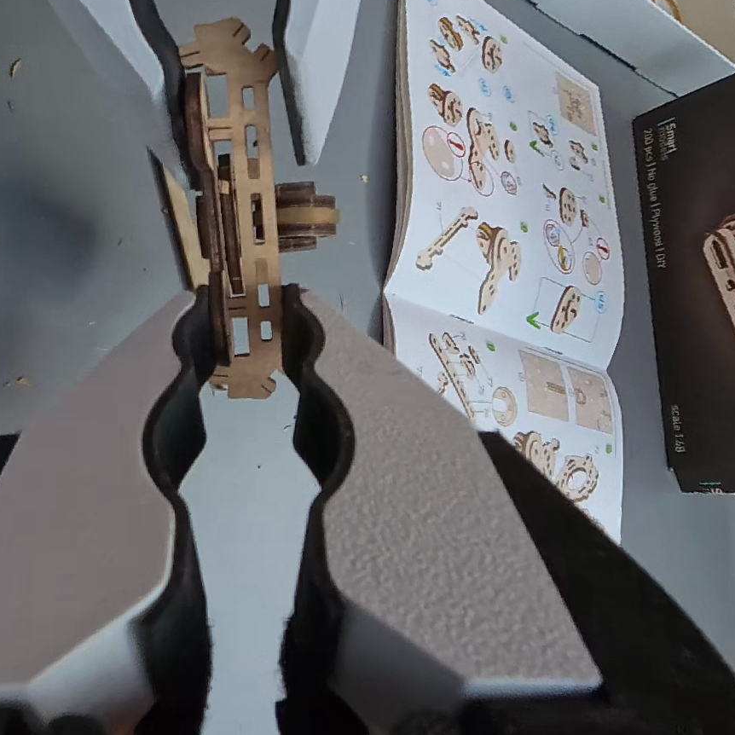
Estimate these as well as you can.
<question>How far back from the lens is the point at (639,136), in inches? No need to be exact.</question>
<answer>around 15 inches</answer>
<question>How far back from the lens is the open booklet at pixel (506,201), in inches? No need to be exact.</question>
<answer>around 11 inches</answer>
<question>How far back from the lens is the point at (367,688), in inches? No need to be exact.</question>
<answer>around 3 inches</answer>
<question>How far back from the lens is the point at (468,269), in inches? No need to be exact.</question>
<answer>around 11 inches</answer>
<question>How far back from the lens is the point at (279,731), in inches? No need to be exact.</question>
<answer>around 8 inches</answer>
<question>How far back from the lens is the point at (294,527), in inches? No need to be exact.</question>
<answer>around 8 inches</answer>
